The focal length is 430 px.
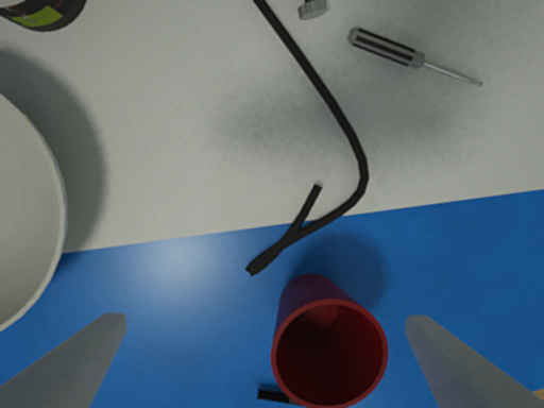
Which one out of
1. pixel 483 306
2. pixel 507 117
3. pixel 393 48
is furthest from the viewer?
pixel 483 306

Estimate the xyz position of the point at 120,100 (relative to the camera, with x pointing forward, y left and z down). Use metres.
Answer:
(0.299, 0.105, -0.072)

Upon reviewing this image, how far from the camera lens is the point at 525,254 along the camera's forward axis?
330 mm

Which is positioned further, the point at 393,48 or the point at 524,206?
the point at 524,206

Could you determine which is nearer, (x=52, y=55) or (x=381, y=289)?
(x=52, y=55)

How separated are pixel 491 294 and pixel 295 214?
0.165 metres

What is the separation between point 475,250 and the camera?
32.8cm

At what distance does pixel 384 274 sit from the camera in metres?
0.327

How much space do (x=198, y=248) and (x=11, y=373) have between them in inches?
6.67

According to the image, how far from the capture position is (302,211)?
1.019ft

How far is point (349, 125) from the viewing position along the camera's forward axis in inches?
11.93

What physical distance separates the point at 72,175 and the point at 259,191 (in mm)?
132

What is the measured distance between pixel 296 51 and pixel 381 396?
269 mm

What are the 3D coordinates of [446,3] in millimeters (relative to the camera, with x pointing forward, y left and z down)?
(301, -121, -139)

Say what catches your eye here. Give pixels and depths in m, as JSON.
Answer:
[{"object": "cup", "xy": [325, 345], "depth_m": 0.307}, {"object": "bolt", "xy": [275, 396], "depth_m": 0.325}, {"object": "screwdriver", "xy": [400, 53], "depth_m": 0.292}]

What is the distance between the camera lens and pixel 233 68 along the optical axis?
0.300 meters

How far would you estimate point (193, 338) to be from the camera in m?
0.327

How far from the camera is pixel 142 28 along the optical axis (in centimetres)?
29.4
